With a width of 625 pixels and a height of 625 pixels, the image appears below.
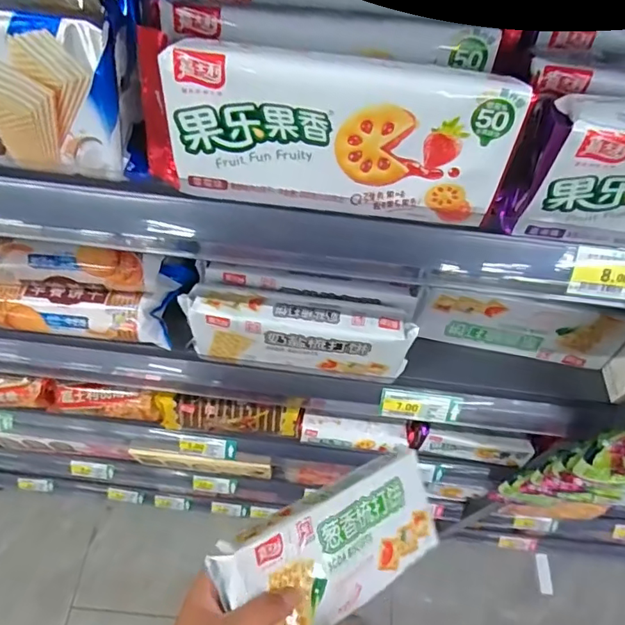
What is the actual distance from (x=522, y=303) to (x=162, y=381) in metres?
0.546

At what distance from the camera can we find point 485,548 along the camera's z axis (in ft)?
4.134

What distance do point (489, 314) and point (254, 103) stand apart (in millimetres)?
370

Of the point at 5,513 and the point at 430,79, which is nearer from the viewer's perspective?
the point at 430,79

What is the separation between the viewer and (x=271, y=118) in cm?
31.3

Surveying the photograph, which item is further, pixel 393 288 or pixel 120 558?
pixel 120 558

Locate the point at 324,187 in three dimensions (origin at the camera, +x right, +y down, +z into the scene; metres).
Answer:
(0.008, -0.086, 0.345)

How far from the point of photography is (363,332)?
51.1 centimetres

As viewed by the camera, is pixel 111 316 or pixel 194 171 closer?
pixel 194 171

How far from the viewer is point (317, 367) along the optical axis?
0.575 meters

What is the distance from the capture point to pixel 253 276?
0.545 metres

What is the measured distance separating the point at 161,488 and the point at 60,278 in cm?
84.8

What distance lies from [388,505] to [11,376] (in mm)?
617

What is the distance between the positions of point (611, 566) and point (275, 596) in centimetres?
121.4

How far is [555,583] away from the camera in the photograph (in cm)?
123.8

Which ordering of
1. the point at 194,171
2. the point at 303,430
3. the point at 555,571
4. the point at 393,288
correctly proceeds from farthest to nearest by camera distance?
the point at 555,571
the point at 303,430
the point at 393,288
the point at 194,171

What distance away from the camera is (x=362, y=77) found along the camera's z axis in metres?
0.295

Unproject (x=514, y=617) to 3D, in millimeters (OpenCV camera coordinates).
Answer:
(491, 742, 1217)

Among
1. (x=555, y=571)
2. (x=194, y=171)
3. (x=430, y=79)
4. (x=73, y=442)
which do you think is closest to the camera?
(x=430, y=79)

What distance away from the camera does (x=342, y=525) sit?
1.430 feet

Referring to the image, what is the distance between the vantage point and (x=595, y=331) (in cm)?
55.5

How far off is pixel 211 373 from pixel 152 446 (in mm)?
277

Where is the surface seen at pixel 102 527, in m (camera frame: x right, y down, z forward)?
(-0.551, 0.564, 1.310)
